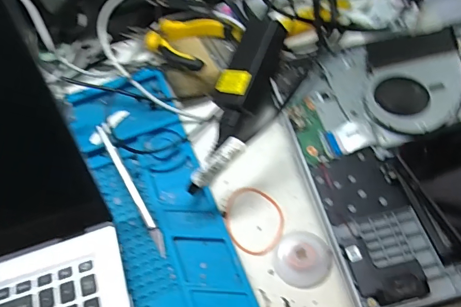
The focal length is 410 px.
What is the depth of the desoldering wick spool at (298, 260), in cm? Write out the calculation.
Opposite edges: (272, 260), (331, 259)
Real size ≈ 4.6 cm
Size in the image = √((331 - 272)² + (260 - 259)²) = 59 px
Distance = focal length · real size / size in the image = 410 · 4.6 / 59 = 32.0 cm
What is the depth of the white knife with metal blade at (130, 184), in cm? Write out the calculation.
Opposite edges: (98, 125), (166, 256)
Real size ≈ 13.0 cm
Size in the image = √((166 - 98)² + (256 - 125)²) = 148 px
Distance = focal length · real size / size in the image = 410 · 13.0 / 148 = 36.0 cm
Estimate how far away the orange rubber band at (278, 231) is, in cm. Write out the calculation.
Opposite edges: (252, 187), (252, 255)
Real size ≈ 5.8 cm
Size in the image = 255 - 187 = 68 px
Distance = focal length · real size / size in the image = 410 · 5.8 / 68 = 35.0 cm
